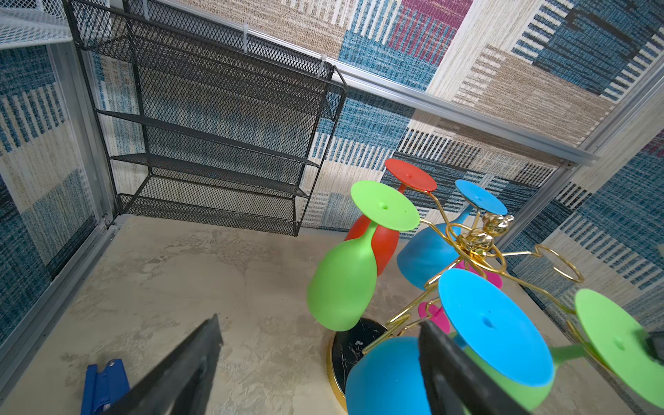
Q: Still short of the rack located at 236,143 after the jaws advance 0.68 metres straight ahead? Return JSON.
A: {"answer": false}
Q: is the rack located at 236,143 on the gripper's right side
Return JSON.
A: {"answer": false}
